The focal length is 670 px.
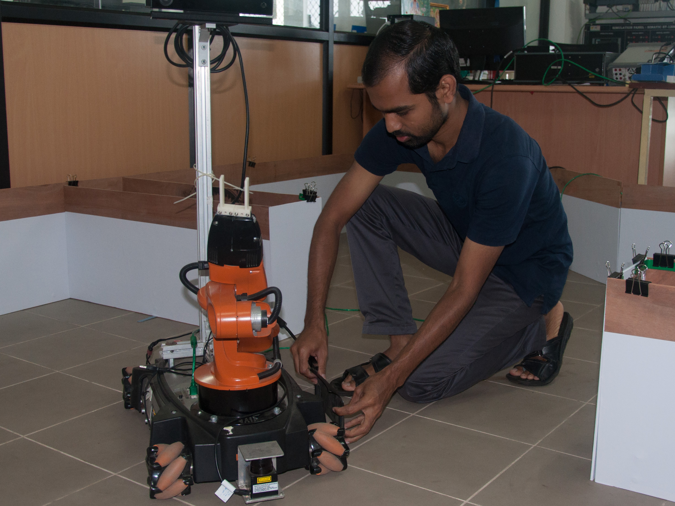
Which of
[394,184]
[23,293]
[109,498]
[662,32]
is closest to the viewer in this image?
[109,498]

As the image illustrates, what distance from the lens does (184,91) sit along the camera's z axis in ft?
11.5

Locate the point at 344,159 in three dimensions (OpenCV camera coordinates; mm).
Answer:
(44, -607, 4371)

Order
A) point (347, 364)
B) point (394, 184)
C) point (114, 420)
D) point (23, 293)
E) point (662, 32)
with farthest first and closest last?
point (662, 32), point (394, 184), point (23, 293), point (347, 364), point (114, 420)

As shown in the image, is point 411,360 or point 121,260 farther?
point 121,260

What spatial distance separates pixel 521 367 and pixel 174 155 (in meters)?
2.19

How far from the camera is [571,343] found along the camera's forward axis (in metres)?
2.33

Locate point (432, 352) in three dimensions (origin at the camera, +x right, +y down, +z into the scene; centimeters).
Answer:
(24, 25, 168)

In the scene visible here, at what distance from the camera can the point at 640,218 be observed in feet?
9.32

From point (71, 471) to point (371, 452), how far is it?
67cm

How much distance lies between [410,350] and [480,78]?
3081 mm

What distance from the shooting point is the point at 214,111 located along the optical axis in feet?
11.8

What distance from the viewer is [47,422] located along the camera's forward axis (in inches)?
68.0

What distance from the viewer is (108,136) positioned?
10.4ft

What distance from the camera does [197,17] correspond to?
5.44ft

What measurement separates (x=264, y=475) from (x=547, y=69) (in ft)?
9.81

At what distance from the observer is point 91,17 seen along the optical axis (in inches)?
118

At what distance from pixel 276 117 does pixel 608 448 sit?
121 inches

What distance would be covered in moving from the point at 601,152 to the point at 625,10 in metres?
2.76

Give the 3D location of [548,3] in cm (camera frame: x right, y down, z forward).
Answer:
(196, -232, 627)

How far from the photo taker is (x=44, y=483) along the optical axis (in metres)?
1.45

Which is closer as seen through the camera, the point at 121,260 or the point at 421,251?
the point at 421,251

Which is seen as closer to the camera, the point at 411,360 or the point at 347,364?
the point at 411,360
